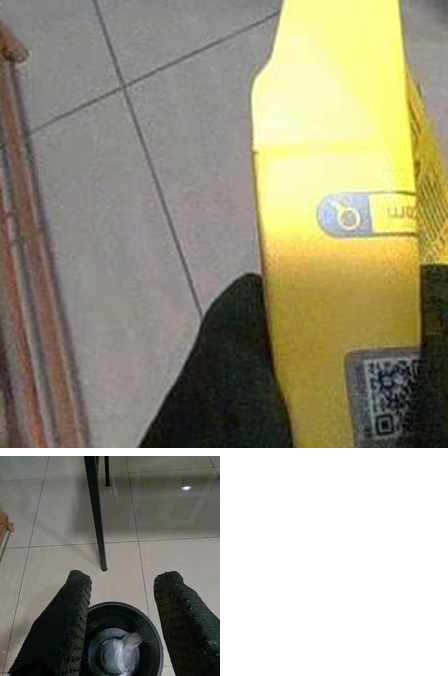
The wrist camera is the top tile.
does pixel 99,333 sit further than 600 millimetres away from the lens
yes

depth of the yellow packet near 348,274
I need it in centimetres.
7.9 centimetres

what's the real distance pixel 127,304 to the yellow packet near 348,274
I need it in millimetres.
717 millimetres

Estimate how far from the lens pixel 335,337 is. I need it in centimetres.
7.7 centimetres

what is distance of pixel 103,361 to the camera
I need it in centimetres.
76.6 centimetres

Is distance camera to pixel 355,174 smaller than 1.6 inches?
no

